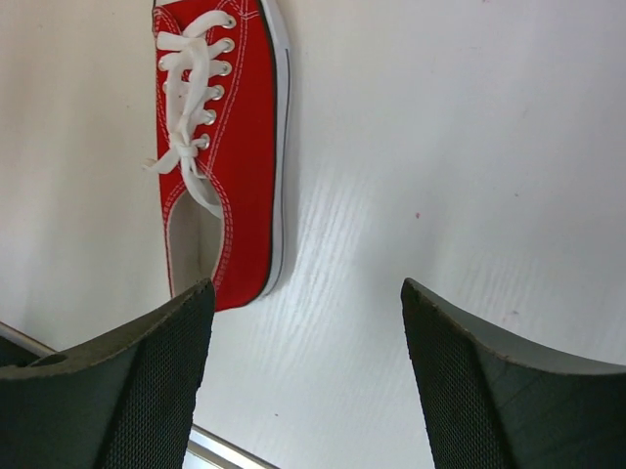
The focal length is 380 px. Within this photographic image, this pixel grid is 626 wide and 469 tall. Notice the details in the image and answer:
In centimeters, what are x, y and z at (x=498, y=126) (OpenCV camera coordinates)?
(11.5, -6.7, 23.3)

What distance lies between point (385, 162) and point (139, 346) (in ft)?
0.67

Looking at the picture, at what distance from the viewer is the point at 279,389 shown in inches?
10.97

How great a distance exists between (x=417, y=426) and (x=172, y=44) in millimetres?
291

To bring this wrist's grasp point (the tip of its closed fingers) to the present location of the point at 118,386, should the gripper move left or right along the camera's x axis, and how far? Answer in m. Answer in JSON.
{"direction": "left", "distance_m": 0.036}

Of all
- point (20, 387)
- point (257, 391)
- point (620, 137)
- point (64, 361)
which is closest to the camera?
point (20, 387)

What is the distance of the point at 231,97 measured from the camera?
0.746 ft

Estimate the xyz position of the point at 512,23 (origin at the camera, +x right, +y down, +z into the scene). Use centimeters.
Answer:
(12.2, -12.9, 23.0)

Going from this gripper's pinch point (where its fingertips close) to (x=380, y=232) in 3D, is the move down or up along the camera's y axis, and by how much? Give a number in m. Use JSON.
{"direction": "up", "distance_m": 0.023}

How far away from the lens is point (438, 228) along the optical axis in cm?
24.4

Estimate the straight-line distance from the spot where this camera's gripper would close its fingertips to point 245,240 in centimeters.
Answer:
8.9

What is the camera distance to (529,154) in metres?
0.23

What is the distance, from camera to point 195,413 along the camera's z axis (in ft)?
0.98

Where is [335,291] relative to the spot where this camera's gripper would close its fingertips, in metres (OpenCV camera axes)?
(0.019, 0.018, 0.116)

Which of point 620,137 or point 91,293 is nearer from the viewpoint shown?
point 620,137

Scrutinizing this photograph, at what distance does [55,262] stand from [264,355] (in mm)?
210

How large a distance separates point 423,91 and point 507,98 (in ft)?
0.17

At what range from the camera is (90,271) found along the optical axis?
325 mm

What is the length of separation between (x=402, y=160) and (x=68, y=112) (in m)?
0.29

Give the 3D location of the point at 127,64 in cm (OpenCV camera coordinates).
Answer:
(-15.0, -13.9, 30.9)

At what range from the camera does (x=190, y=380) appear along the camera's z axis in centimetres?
11.8

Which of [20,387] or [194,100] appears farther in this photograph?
[194,100]

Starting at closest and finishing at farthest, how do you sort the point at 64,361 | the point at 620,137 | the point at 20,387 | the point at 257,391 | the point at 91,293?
the point at 20,387 → the point at 64,361 → the point at 620,137 → the point at 257,391 → the point at 91,293

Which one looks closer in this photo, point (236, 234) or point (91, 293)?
point (236, 234)

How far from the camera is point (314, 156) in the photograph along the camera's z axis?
10.50 inches

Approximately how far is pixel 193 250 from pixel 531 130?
0.733 feet

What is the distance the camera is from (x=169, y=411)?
0.333ft
